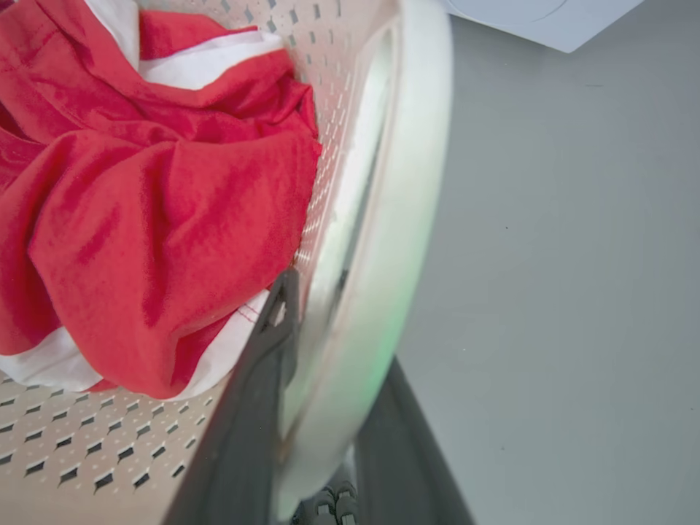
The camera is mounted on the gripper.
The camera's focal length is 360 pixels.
How far is the spot at pixel (x=682, y=265) from where the picture was taken? No need to be exact. Tell me briefly. -> The camera sees the spot at pixel (x=682, y=265) at a depth of 43 centimetres.
From where this photo was taken, how far away is the spot at pixel (x=663, y=284)? No need to be exact. Tell me briefly. -> The z-distance from the camera to the spot at pixel (x=663, y=284) is 43 centimetres.
Let me know the depth of the spot at pixel (x=208, y=90). No need to be exact. Tell me briefly. -> The z-distance from the camera to the spot at pixel (x=208, y=90) is 20 centimetres.
